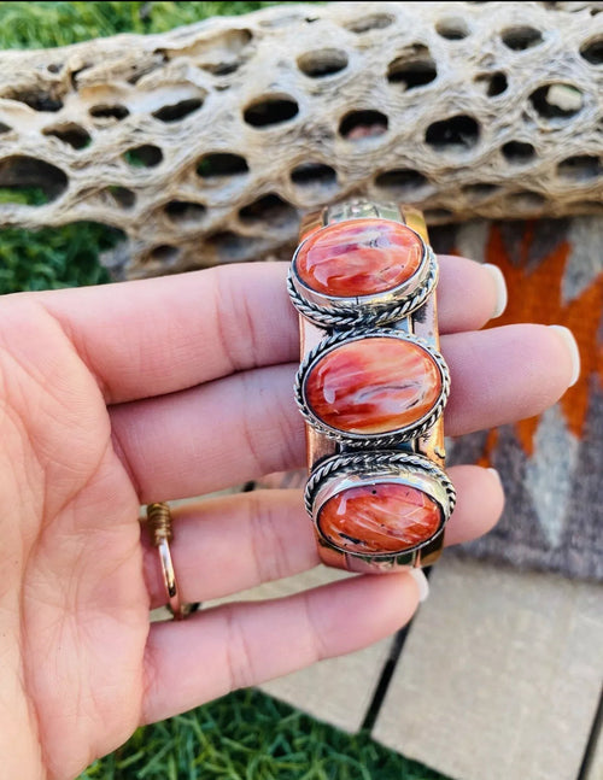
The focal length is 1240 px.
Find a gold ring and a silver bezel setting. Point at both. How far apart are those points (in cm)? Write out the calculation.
Gold ring: pixel (164, 551), depth ≈ 20.7 cm
Silver bezel setting: pixel (367, 437), depth ≈ 18.8 cm
Difference in the image plane ≈ 3.8 cm
Depth difference = 20.7 - 18.8 = 1.9 cm
Distance = √(difference in the image plane² + depth difference²) = √(3.8² + 1.9²) = 4.2 cm
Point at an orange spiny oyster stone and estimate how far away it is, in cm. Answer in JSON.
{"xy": [373, 386], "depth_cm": 18.6}
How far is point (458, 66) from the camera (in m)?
0.215
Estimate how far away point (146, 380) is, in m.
0.203
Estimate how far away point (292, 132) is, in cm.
22.0
